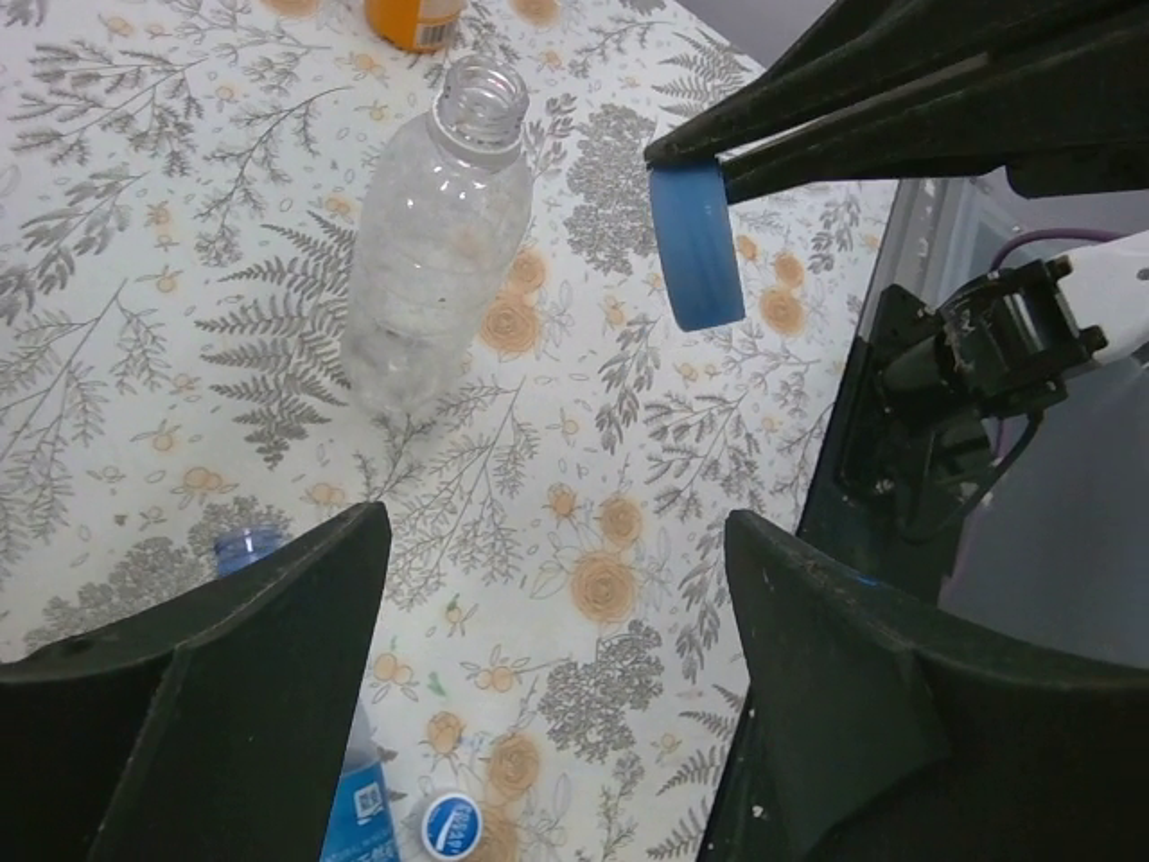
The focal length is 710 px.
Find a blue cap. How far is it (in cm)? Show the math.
Location: (688, 196)
Opposite edges: (682, 165), (709, 328)
Size in pixels = sqrt((709 - 682)^2 + (328 - 165)^2) = 165 px
True size: about 2.9 cm
Depth = focal length * true size / size in pixels = 710 * 2.9 / 165 = 12.5 cm
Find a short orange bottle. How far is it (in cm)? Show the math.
Location: (424, 35)
Opposite edges: (372, 26), (455, 26)
Size in pixels = 455 - 372 = 83 px
True size: about 5.5 cm
Depth = focal length * true size / size in pixels = 710 * 5.5 / 83 = 47.0 cm
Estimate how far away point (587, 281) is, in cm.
47.1
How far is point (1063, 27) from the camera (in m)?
0.10
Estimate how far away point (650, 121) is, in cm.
54.3
